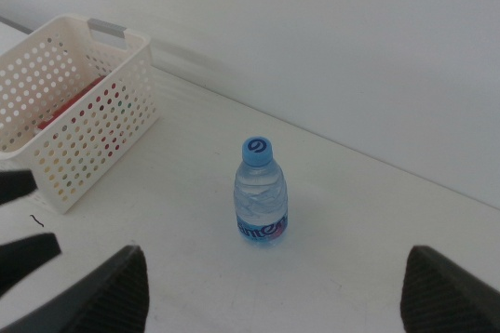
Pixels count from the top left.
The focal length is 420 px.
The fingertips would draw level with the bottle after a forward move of 31.9 centimetres.
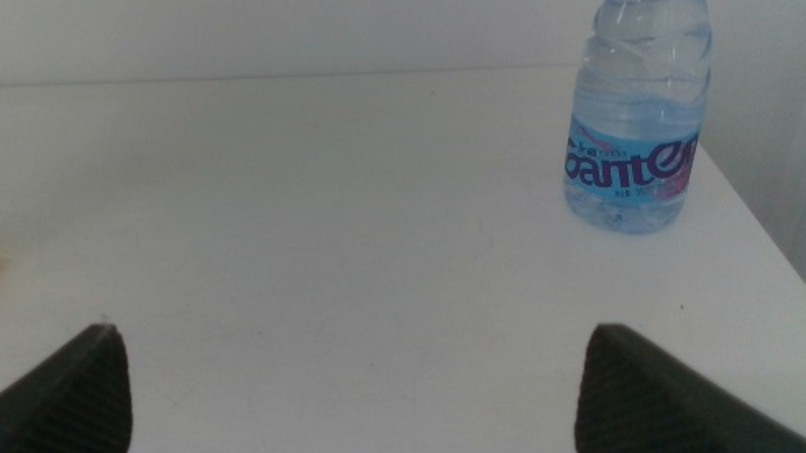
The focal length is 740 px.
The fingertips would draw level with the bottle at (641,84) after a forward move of 26.0 centimetres.
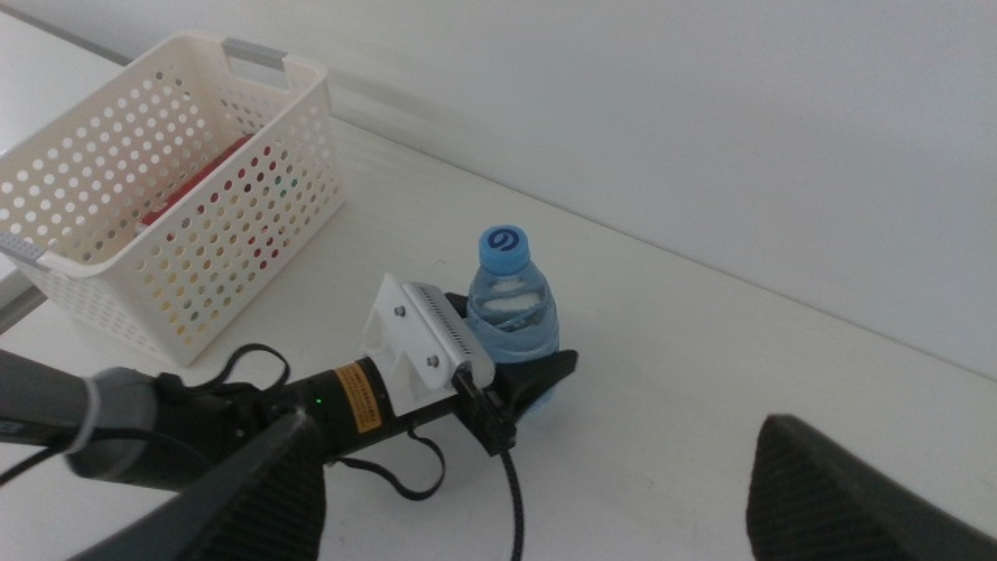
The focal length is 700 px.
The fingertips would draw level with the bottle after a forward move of 31.6 centimetres.
